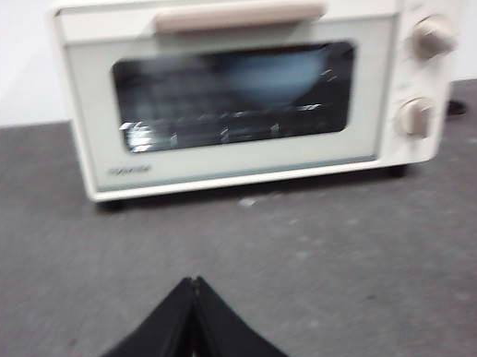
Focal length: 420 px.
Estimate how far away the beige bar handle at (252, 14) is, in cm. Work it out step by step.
True size ≈ 13.3 cm
Endpoints: (155, 22), (326, 9)
Size in pixels = √((326 - 155)² + (22 - 9)²) = 171 px
Depth = focal length · true size / size in pixels = 420 · 13.3 / 171 = 32.7 cm
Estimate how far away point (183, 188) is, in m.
0.415
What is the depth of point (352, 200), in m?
0.426
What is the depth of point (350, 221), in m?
0.392
